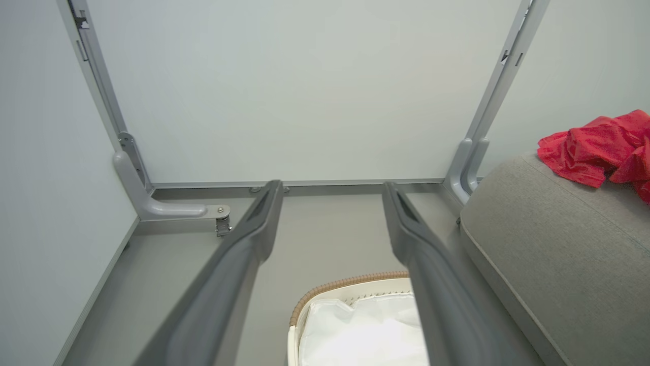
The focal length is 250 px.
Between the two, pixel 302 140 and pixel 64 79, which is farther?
pixel 302 140

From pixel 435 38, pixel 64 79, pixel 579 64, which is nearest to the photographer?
pixel 64 79

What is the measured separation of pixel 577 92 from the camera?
747 mm

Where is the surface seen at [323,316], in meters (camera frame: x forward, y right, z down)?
(0.429, -0.002, 0.249)

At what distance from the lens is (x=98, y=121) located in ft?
1.48

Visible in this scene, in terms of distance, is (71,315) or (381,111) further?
(381,111)

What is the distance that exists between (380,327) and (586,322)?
0.33 m

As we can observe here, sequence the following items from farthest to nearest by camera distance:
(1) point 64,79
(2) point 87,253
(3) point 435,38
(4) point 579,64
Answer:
1. (4) point 579,64
2. (3) point 435,38
3. (2) point 87,253
4. (1) point 64,79

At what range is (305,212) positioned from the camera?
2.522ft

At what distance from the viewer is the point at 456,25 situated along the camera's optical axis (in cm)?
58.4

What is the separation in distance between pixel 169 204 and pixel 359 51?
594 mm

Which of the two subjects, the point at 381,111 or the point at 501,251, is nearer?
the point at 501,251

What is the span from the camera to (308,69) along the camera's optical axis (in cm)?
58.7

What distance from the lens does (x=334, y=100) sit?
2.102 feet

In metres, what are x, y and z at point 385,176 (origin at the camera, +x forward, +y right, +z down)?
(0.811, 0.197, 0.008)

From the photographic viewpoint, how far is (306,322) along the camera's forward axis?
1.340 feet

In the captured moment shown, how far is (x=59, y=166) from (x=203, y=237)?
1.170 feet

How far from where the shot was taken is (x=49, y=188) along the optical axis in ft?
1.13

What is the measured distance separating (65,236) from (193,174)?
1.114 feet

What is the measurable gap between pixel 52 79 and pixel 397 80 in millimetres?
671

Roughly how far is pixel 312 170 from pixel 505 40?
2.037ft

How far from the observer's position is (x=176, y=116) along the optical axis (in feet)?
1.96

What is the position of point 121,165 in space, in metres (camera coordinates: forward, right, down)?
(0.502, -0.422, -0.017)
